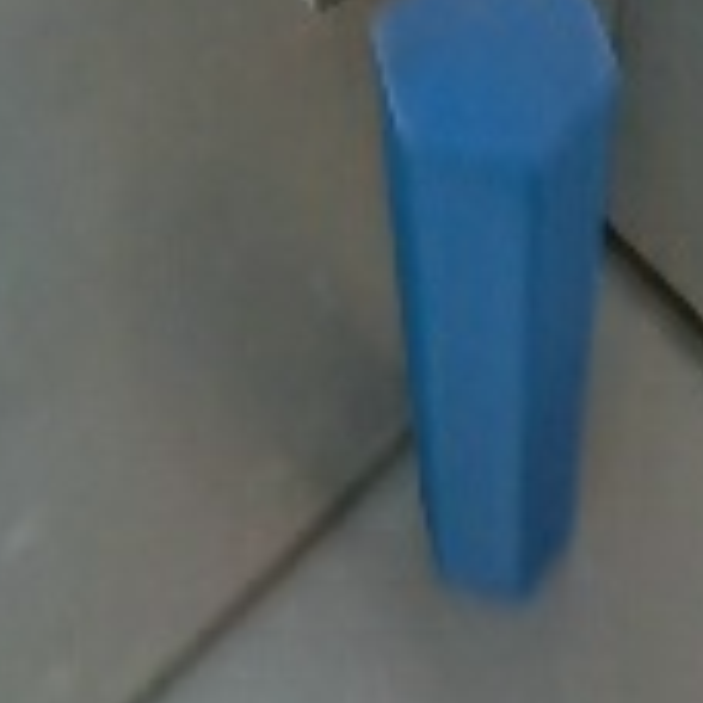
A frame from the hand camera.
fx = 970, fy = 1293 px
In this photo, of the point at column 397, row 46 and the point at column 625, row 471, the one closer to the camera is the point at column 397, row 46.
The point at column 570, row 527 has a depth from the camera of 299mm.
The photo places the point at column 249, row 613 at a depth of 311mm.
